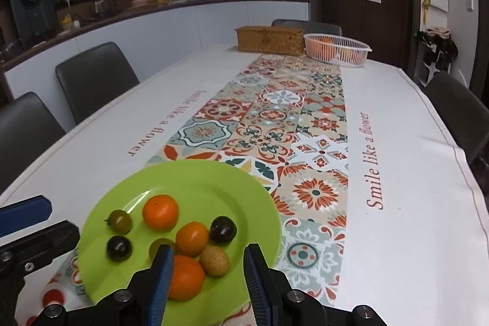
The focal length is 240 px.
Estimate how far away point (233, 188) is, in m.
0.28
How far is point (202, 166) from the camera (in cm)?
30.7
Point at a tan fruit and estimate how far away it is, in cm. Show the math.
Location: (214, 260)
Edge pixels: (207, 245), (222, 276)
Apparent size = sqrt((222 - 207)**2 + (276 - 245)**2) = 34 px
True size ~ 3.0 cm
Distance from the camera = focal length * true size / apparent size = 240 * 3.0 / 34 = 21.2 cm
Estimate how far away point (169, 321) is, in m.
0.17
